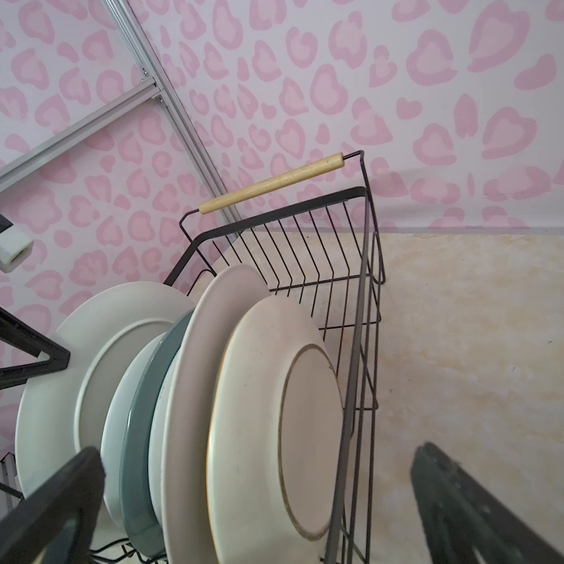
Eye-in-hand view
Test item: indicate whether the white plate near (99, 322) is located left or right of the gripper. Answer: I'm going with left.
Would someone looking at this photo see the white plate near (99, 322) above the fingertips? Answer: Yes.
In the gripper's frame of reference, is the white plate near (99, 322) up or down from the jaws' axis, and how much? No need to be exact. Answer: It's 9 centimeters down.
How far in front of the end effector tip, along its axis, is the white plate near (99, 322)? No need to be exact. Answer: About 20 centimeters.
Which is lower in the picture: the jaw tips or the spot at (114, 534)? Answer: In the picture, the spot at (114, 534) appears lower than the jaw tips.
